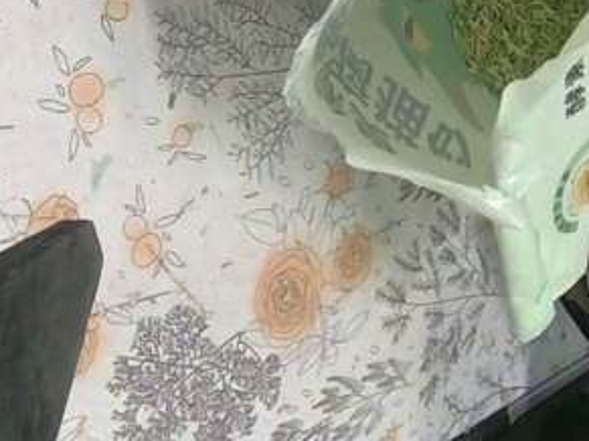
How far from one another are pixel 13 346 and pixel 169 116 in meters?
0.198

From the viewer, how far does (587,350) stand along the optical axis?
59.4cm

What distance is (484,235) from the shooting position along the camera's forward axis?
0.478m

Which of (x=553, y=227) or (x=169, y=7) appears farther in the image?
(x=553, y=227)

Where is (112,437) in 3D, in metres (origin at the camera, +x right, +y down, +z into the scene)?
(-0.061, 0.073, 0.311)

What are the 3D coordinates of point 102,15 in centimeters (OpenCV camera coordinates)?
(-6.3, -6.8, 28.4)

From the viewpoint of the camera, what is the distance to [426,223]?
43.4 centimetres

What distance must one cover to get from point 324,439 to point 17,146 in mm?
199

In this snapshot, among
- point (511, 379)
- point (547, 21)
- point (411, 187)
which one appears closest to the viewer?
point (547, 21)

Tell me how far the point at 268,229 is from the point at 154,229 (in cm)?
5.6

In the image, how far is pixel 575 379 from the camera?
0.574m

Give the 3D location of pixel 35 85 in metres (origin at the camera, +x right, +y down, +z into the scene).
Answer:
(-0.079, -0.042, 0.271)

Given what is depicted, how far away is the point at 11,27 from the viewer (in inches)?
10.32

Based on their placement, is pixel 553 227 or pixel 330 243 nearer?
pixel 553 227

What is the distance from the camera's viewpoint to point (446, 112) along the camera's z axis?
0.277m

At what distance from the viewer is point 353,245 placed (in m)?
0.393

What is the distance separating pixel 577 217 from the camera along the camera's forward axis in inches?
13.56

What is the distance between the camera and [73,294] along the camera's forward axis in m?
0.142

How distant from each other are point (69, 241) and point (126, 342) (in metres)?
0.177

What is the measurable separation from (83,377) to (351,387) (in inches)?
5.70

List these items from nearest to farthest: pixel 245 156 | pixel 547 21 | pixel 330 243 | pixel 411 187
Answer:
pixel 547 21, pixel 245 156, pixel 330 243, pixel 411 187

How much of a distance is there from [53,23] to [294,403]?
19.0 centimetres
